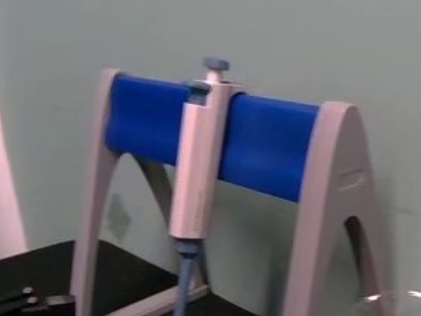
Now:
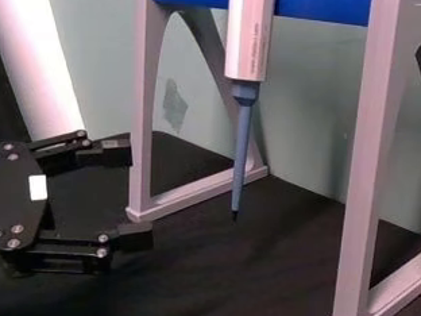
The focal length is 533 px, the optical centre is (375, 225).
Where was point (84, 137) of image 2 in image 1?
[30, 293]
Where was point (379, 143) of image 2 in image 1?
[308, 306]
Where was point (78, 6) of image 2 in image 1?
[28, 116]
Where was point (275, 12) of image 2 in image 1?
[219, 178]
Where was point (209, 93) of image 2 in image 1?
[154, 211]
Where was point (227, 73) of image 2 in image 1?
[172, 228]
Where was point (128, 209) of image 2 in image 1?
out of view
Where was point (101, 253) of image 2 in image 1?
out of view
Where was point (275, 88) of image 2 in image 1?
[218, 216]
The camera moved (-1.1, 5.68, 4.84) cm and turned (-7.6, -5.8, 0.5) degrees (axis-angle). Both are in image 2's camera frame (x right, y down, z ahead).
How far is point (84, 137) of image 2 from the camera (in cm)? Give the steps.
Match in image 1: (30, 293)
Lens distortion: too large to triangulate
Depth by eye ≈ 34.3 cm
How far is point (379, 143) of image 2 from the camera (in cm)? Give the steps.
Match in image 1: (308, 306)
Lens distortion: small
Without the rotation = (308, 306) rotated by (7.6, 5.8, -0.5) degrees = (363, 235)
Disparity in y = 235 - 143 = 92 px
Pixels from centre = 235 - 225 = 10 px
Depth = (focal length · move down - pixels from centre · move ahead) / disparity = (533 · 5.68 - 10 · 4.84) / 92 = (3027.44 - 48.4) / 92 = 2979.04 / 92 = 32.4 cm
